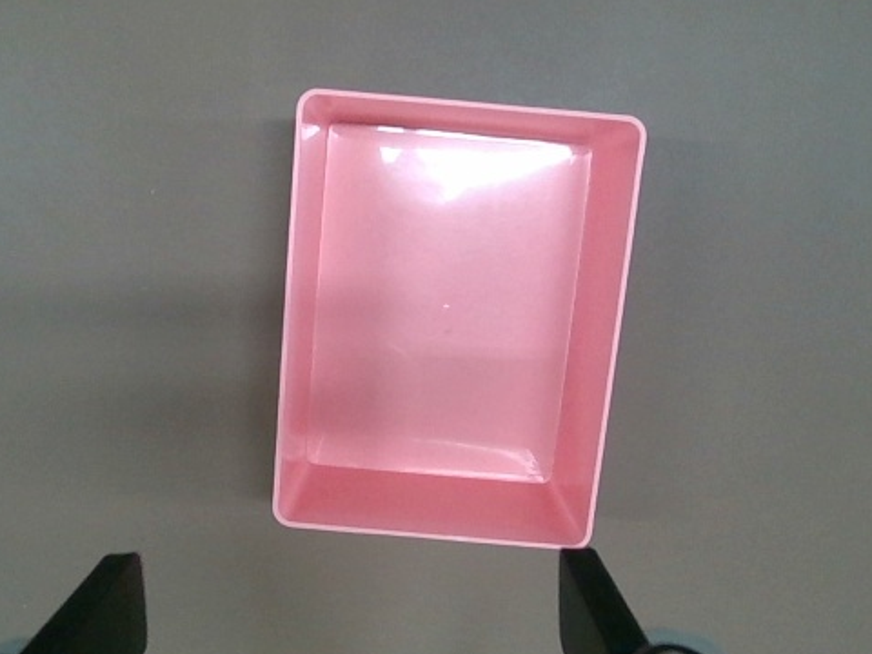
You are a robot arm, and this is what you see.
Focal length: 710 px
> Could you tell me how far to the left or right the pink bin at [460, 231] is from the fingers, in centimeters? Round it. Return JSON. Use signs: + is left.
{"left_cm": -7}
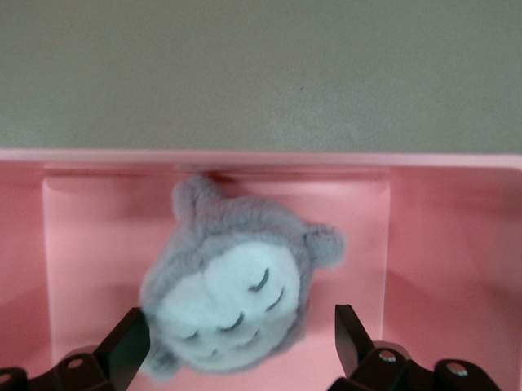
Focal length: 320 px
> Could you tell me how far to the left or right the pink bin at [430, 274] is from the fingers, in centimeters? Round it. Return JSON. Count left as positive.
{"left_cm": -10}
